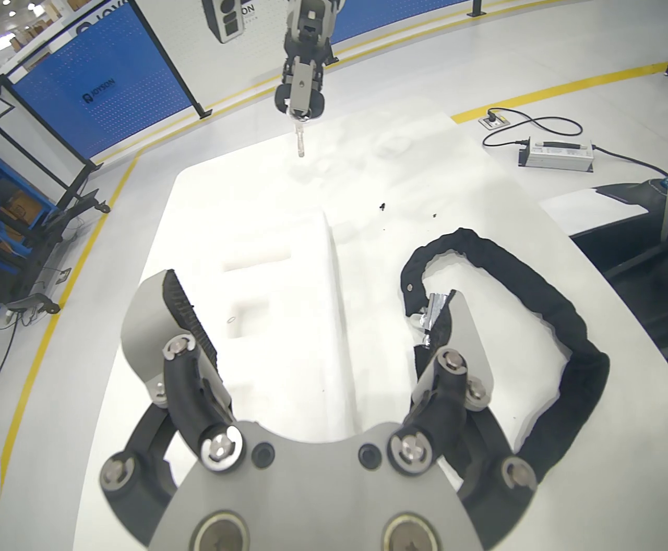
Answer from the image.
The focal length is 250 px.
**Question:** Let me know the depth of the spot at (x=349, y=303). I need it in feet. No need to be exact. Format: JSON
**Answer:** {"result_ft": 1}

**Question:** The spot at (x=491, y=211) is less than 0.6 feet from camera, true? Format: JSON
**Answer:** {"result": false}

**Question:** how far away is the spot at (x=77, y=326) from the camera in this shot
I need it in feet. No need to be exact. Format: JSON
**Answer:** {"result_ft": 4}

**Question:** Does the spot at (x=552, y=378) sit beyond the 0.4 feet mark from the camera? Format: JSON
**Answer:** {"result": true}

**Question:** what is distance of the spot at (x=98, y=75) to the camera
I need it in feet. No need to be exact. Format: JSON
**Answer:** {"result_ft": 7}

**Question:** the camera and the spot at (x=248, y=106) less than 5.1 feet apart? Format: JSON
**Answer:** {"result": false}

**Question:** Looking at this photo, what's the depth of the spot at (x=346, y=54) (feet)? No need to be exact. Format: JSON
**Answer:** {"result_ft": 8}

